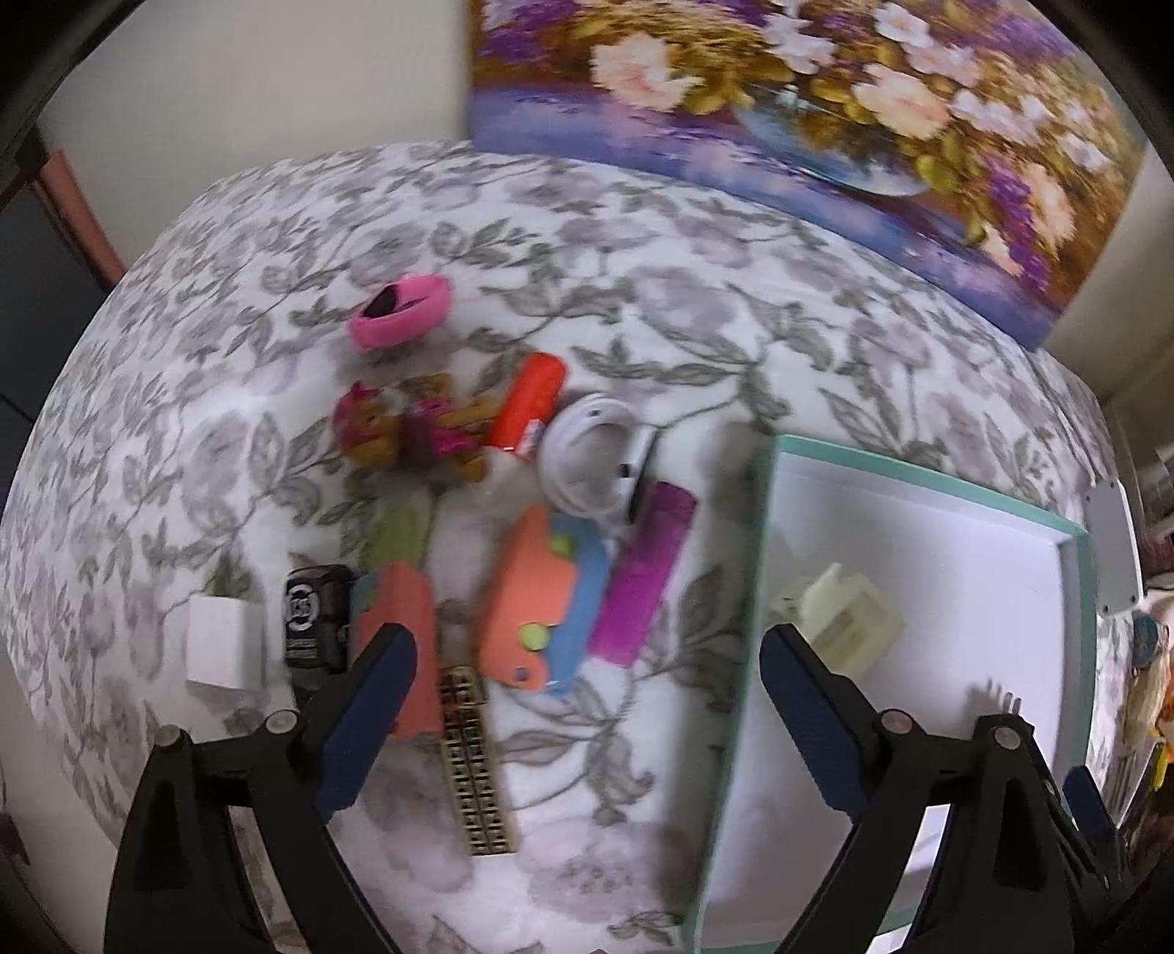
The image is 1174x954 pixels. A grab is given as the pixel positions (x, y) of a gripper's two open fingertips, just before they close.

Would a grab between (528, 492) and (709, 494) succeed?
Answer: Yes

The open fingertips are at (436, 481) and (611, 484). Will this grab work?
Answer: No

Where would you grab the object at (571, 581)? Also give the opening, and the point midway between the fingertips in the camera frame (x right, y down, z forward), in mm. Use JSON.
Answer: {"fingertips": [[497, 524], [682, 601]], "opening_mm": 83, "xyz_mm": [1, 24, 182]}

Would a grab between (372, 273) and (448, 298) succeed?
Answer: No

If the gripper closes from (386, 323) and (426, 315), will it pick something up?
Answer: No

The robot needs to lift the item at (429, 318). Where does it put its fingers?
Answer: [[357, 368], [453, 277]]

